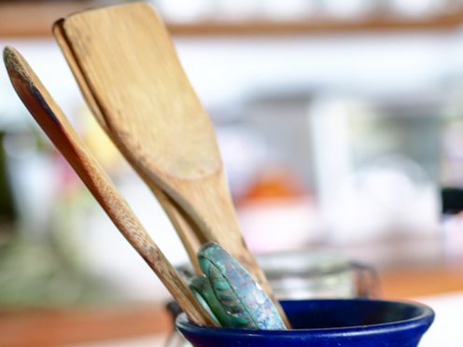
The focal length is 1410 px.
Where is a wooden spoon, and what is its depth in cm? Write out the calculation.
Position in the image: (155, 117)
Endpoints: (91, 10), (287, 321)
Apparent span = √((287 - 91)² + (321 - 10)²) = 368 px
True span ≈ 21.0 cm
Distance = focal length × true span / apparent span = 1410 × 21.0 / 368 = 80.5 cm
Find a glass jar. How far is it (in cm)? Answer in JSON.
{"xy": [284, 286], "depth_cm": 96.5}
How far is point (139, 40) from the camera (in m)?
0.817
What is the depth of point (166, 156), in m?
0.806
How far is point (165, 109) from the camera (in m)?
0.817
